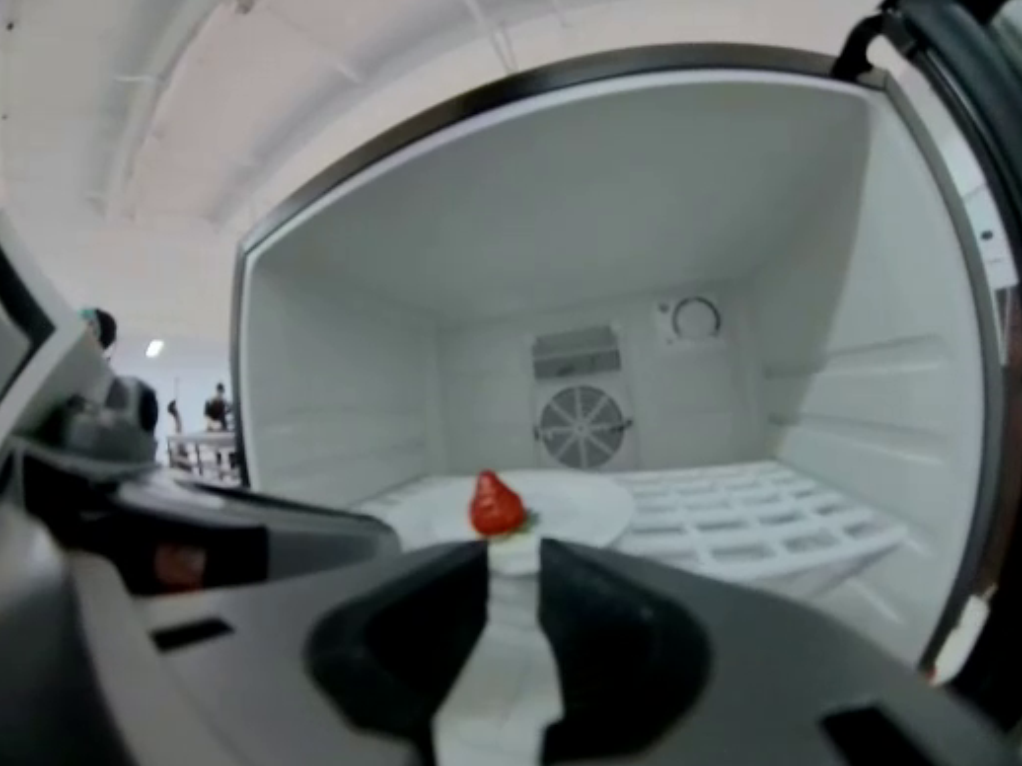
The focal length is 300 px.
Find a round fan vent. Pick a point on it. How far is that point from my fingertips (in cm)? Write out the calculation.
Where the fingertips would meet: pixel (488, 536), depth ≈ 10.7 cm
Round fan vent: pixel (579, 423), depth ≈ 28.0 cm
Forward = object depth − fingertip depth = 28.0 − 10.7 = 17.3 cm
Right of the fingertips ≈ 7.6 cm
Down from the fingertips ≈ -2.7 cm
Straight-line distance = √(forward² + right² + down²) = √(17.3² + 7.6² + (-2.7)²) = 19.1 cm
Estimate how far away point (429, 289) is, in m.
0.250
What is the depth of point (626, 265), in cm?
21.8
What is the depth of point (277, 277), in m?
0.171
